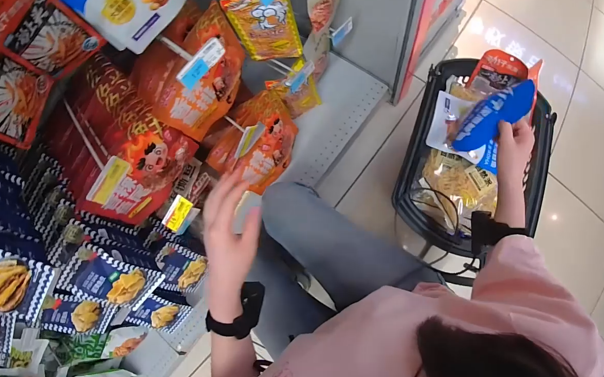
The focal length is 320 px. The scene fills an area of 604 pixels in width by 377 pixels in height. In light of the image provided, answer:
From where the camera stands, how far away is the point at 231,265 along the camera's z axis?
0.360 m

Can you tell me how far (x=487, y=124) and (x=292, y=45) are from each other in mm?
473

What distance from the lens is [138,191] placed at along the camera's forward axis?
1.941ft

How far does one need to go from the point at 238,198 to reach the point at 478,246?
37.0 centimetres

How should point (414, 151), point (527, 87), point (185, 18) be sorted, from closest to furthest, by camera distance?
point (527, 87)
point (185, 18)
point (414, 151)

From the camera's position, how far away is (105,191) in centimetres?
41.2

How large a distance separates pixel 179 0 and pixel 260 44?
10.88 inches

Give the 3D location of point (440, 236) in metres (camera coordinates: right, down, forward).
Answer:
(0.302, 0.115, 0.648)

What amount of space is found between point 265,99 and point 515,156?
60.8 cm

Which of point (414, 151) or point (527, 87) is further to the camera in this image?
point (414, 151)

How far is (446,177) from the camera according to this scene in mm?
697

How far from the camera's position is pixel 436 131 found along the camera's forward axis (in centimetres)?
69.5

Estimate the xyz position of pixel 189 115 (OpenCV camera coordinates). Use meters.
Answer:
(-0.227, -0.139, 0.591)

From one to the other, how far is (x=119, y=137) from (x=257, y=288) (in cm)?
35.7

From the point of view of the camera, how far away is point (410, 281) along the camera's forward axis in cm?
53.2

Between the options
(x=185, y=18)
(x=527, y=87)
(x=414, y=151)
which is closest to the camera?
(x=527, y=87)

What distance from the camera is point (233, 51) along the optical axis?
2.098ft

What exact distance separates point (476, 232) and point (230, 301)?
37.3cm

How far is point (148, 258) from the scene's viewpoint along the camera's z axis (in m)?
0.649

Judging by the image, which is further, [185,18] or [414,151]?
[414,151]

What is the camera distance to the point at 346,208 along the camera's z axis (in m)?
1.084

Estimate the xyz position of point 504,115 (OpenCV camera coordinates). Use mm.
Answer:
(313, -103, 406)
